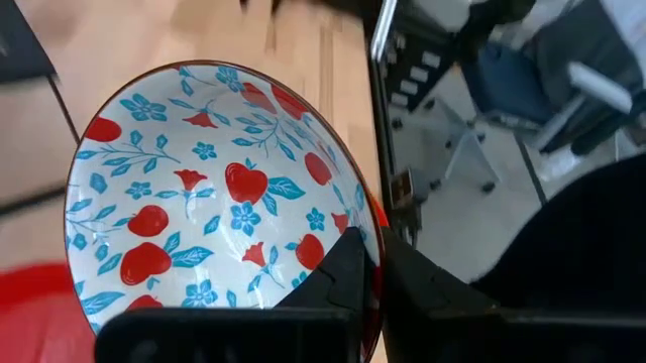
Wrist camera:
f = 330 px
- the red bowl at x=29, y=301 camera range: 10.1 in
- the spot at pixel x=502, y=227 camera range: 68.8 in
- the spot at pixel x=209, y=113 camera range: 5.3 in
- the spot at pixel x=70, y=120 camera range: 13.8 in
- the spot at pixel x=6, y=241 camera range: 10.8 in
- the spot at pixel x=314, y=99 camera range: 20.3 in
